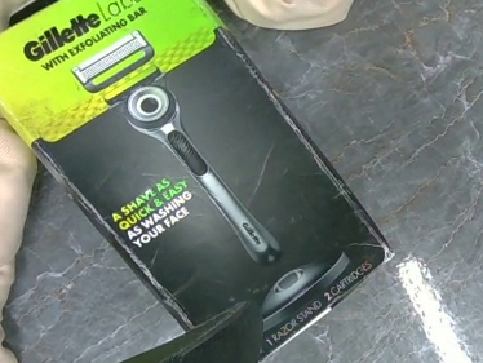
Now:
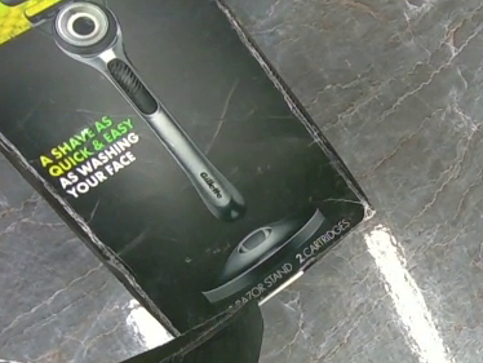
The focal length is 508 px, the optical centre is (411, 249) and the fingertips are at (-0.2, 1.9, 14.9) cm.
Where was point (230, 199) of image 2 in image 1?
[267, 245]
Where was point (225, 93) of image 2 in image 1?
[263, 155]
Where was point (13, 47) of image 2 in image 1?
[94, 125]
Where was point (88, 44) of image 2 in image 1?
[152, 120]
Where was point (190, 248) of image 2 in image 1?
[233, 289]
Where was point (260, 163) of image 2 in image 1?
[293, 213]
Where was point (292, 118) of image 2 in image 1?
[320, 174]
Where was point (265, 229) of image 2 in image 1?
[297, 271]
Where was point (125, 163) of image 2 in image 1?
[180, 217]
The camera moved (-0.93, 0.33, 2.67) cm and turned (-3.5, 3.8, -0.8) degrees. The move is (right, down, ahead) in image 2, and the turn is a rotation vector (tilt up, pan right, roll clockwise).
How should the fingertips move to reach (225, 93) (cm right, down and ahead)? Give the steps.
In image 1: (263, 155)
Lens distortion: small
Corrected for the turn = (263, 155) rotated by (3.5, -3.8, 0.8) degrees = (225, 118)
Shift in y = 118 − 93 = 25 px
Pixels from centre = 118 − 249 = -131 px
Depth = (focal length × move down − pixels from centre × move ahead) / shift = (508 × 0.33 − (-131) × 2.67) / 25 = (167.64 − (-349.77)) / 25 = 517.41 / 25 = 20.7 cm
Right of the camera = (x − centre x) × depth / focal length = (225 − 411) × 20.7 / 508 = -7.6 cm
Down from the camera = (y − centre y) × depth / focal length = (93 − 249) × 20.7 / 508 = -6.4 cm
From the fingertips = (right, down, depth) − fingertips = (-7.6, -6.4, 20.7) − (-0.2, 1.9, 14.9) = (-7.4, -8.3, 5.8) cm
Is that point where the fingertips would close? no
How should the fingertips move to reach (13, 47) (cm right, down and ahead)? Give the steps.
In image 1: (94, 125)
Lens distortion: small
Corrected for the turn = (94, 125) rotated by (3.5, -3.8, 0.8) degrees = (41, 80)
Shift in y = 80 − 47 = 33 px
Pixels from centre = 80 − 249 = -169 px
Depth = (focal length × move down − pixels from centre × move ahead) / shift = (508 × 0.33 − (-169) × 2.67) / 33 = (167.64 − (-451.23)) / 33 = 618.87 / 33 = 18.8 cm
Right of the camera ≈ -14.9 cm
Down from the camera ≈ -7.6 cm
From the fingertips = (right, down, depth) − fingertips = (-14.9, -7.6, 18.8) − (-0.2, 1.9, 14.9) = (-14.7, -9.5, 3.9) cm
Is that point where the fingertips would close? no
